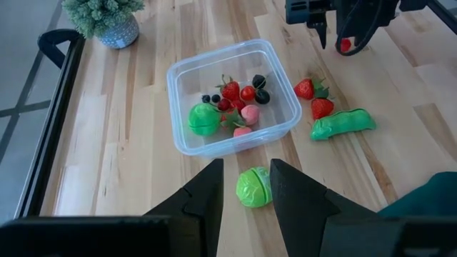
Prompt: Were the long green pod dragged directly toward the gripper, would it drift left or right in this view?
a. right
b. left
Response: b

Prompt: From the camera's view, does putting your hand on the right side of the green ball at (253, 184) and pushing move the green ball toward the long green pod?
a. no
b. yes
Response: a

